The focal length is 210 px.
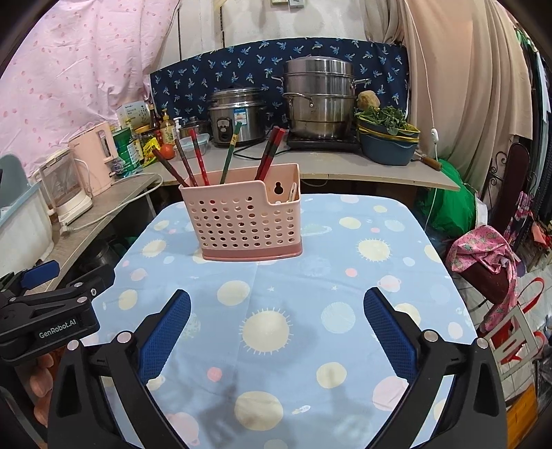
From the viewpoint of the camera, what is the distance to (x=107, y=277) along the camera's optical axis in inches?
5.03

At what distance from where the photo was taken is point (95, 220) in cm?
42.0

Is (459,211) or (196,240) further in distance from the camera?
(459,211)

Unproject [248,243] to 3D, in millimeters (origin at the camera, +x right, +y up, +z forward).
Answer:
(-48, -19, 354)

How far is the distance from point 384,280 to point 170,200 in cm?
83.4

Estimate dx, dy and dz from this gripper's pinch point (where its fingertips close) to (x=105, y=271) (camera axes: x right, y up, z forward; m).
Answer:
(-0.137, 0.005, -0.003)

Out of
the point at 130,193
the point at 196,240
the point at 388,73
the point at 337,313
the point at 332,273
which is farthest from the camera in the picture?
the point at 388,73

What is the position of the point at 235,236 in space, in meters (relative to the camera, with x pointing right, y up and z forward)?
(-0.068, -0.006, 0.346)

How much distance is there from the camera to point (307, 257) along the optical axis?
36.8cm

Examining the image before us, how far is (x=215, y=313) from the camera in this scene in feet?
0.94

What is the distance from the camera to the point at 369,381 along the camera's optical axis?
187 mm

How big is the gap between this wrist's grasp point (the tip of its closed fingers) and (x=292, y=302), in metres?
0.18

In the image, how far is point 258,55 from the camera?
80.2 cm

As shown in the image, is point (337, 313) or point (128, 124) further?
point (128, 124)

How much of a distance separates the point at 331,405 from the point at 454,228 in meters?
0.88

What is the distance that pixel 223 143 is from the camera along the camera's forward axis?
0.85m

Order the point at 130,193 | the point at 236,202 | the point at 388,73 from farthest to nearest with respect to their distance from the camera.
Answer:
the point at 388,73 → the point at 130,193 → the point at 236,202

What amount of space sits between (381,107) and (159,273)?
1.11 metres

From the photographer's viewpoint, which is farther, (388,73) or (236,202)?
(388,73)

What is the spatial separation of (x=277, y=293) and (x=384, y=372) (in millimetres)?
191

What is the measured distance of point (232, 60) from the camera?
82.4 centimetres

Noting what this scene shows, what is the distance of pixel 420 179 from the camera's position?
568 millimetres

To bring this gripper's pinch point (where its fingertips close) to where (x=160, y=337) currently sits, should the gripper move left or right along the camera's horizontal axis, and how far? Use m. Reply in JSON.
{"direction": "left", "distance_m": 0.051}

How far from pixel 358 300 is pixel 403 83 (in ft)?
3.52

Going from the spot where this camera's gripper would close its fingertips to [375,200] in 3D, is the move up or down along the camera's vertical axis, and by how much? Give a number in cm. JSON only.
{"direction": "up", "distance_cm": 11.8}

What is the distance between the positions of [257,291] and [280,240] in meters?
0.09

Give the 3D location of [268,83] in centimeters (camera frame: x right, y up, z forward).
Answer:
(-4.8, 76.6, 90.7)
